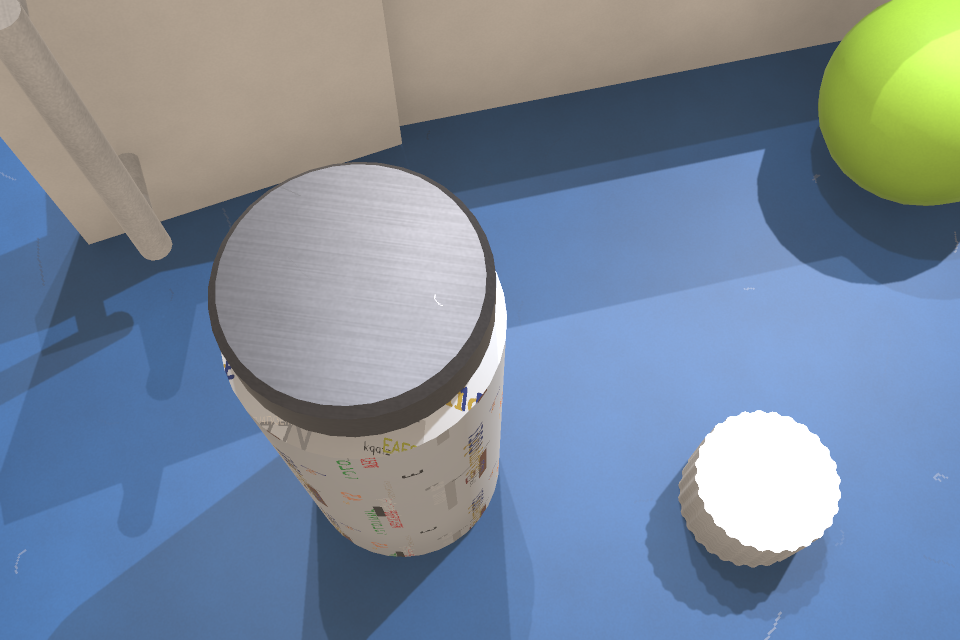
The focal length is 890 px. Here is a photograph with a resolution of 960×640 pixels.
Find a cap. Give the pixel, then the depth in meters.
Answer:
(759, 489), 0.273 meters

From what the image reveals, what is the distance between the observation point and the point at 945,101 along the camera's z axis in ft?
0.947

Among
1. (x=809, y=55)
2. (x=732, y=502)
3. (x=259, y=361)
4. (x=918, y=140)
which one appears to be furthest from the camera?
(x=809, y=55)

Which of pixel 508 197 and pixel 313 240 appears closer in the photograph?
pixel 313 240

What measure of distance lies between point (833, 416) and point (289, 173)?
21.9cm

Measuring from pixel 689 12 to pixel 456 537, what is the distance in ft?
0.702

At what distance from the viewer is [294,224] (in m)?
0.181

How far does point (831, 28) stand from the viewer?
371 mm

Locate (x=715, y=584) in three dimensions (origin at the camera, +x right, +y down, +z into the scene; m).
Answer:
(0.076, 0.085, 0.287)

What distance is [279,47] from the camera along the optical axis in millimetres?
286

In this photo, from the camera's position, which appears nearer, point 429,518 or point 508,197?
point 429,518

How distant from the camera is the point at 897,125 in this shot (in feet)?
0.976

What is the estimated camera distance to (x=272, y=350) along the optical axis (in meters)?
0.170

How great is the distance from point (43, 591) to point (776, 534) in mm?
231

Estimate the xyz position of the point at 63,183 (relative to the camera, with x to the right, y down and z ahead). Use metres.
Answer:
(-0.142, -0.046, 0.303)

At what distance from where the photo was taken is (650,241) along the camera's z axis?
0.340 metres

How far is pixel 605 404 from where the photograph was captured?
12.30 inches

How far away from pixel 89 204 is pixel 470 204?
138 millimetres
